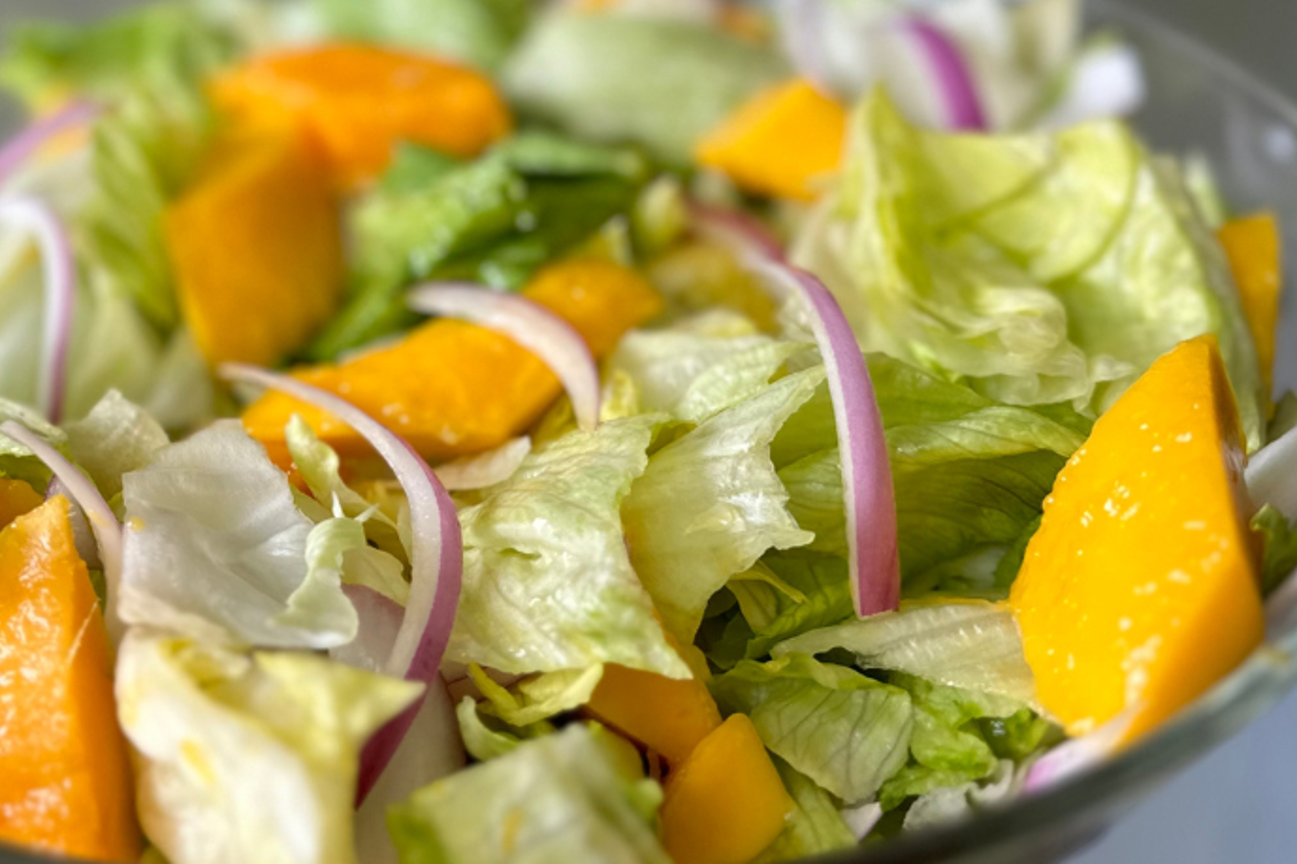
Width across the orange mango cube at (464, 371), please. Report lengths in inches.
0.7 inches
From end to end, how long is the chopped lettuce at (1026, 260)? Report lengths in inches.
2.3 inches
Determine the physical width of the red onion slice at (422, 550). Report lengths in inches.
0.2 inches
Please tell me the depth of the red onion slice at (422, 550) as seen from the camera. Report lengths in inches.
8.7 inches
